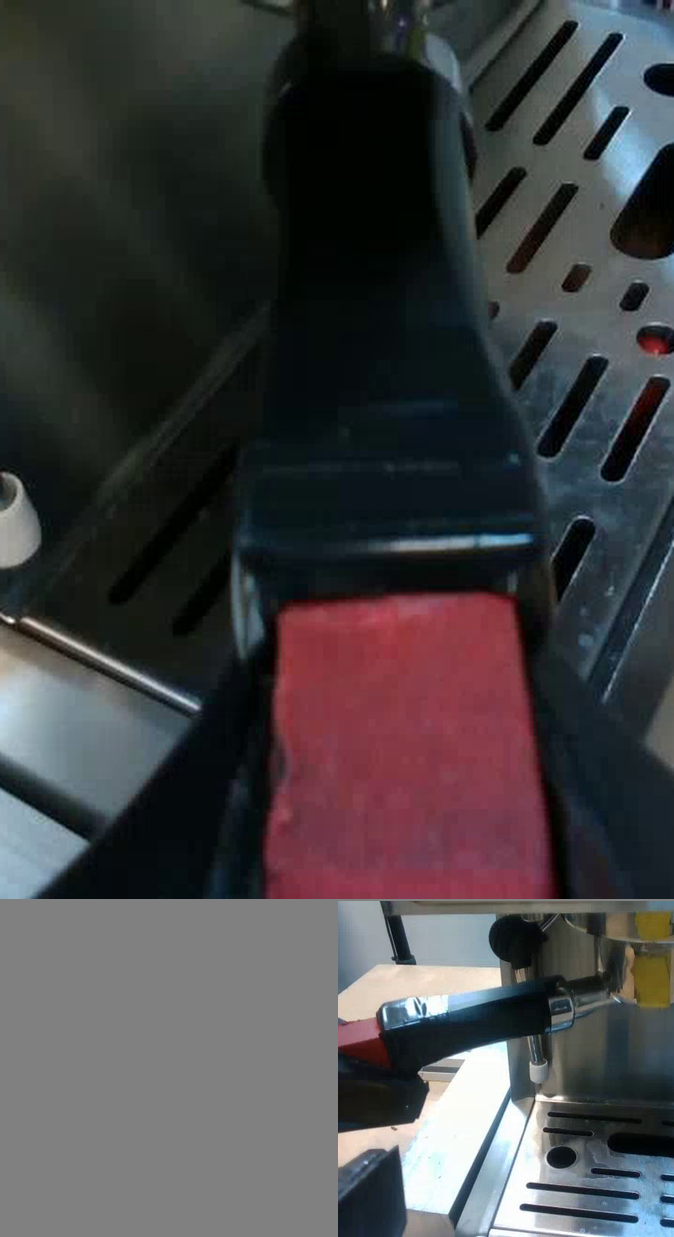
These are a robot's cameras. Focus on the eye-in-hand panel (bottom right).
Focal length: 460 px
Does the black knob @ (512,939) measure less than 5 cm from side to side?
Yes
